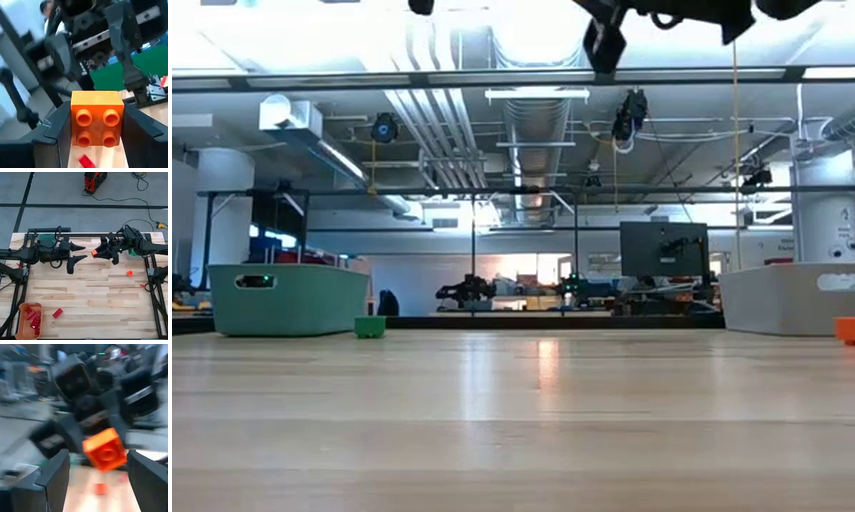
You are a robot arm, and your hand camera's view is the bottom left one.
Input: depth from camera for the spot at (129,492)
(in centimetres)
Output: Estimated at 53.8 cm.
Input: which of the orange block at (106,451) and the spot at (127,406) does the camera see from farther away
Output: That would be the spot at (127,406).
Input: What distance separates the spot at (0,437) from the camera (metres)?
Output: Roughly 2.546 m.
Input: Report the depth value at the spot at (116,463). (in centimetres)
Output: 14.2 cm, roughly.
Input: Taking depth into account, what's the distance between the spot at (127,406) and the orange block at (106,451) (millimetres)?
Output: Roughly 83 mm in a straight line.
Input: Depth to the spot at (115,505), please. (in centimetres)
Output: Approximately 49.1 cm.
